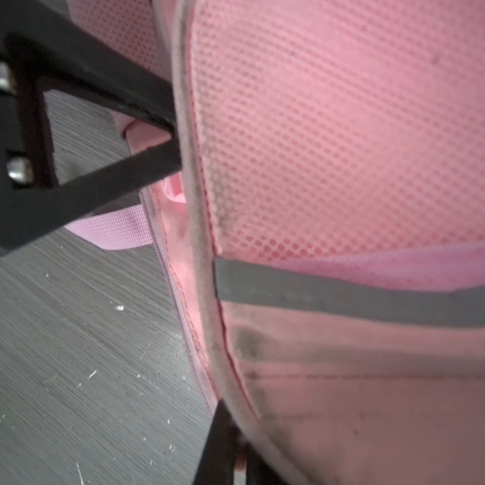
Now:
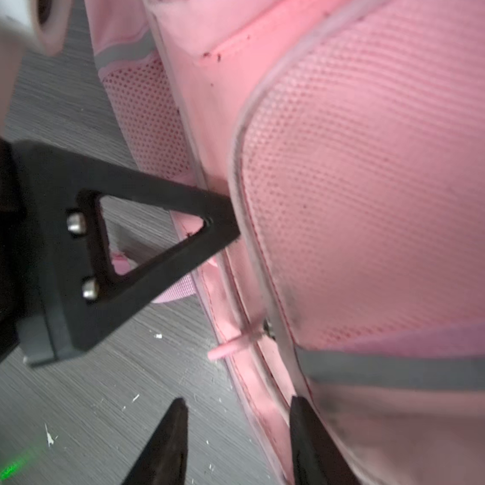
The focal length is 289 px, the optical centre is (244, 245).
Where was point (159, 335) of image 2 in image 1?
[120, 307]
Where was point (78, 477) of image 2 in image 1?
[27, 459]
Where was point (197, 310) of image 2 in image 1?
[162, 280]
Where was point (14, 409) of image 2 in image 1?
out of view
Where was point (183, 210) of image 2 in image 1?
moved
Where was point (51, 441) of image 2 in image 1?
out of view
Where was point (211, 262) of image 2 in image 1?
moved
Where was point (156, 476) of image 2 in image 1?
on the gripper
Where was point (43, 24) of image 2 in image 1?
moved
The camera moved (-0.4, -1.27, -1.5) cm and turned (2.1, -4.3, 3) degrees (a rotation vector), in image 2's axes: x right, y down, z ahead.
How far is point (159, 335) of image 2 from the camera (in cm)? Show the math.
In image 1: (120, 307)
Lens distortion: small, but non-square pixels can throw off triangulation
Depth by eye ≈ 22.5 cm
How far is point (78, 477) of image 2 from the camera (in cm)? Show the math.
In image 1: (27, 459)
Lens distortion: small, but non-square pixels can throw off triangulation
Depth by eye ≈ 27.4 cm
